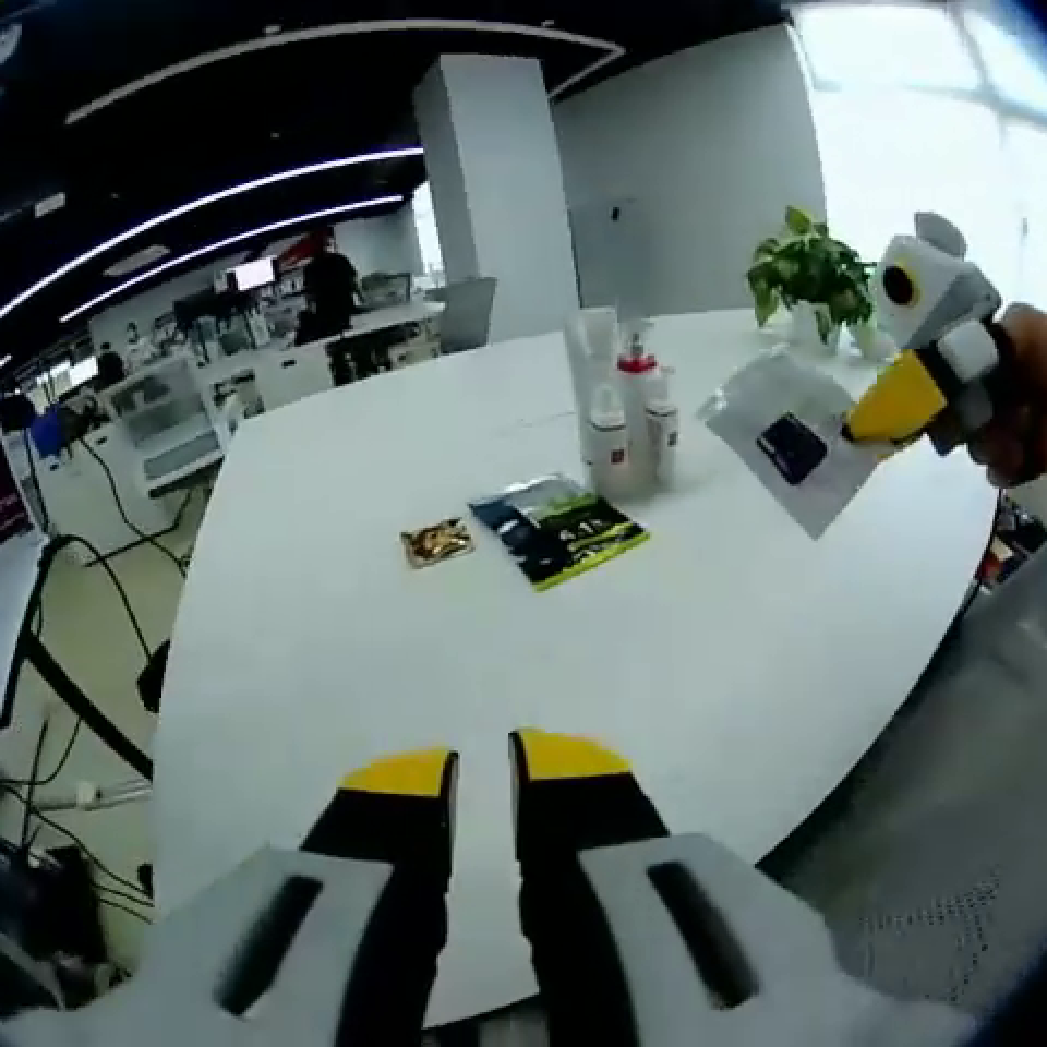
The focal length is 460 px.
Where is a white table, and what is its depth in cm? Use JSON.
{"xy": [432, 655], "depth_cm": 31.6}
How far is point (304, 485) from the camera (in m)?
0.600
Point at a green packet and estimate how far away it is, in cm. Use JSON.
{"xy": [563, 531], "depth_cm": 41.0}
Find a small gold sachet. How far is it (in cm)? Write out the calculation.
Position in the image: (437, 539)
Edge pixels: (404, 553), (469, 533)
Apparent size = √((469 - 404)² + (553 - 533)²) = 68 px
Real size ≈ 6.4 cm
Distance = focal length · real size / apparent size = 460 · 6.4 / 68 = 43.3 cm
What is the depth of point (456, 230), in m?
2.665
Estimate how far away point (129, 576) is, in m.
1.910
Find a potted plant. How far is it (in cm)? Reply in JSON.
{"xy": [812, 267], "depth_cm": 72.7}
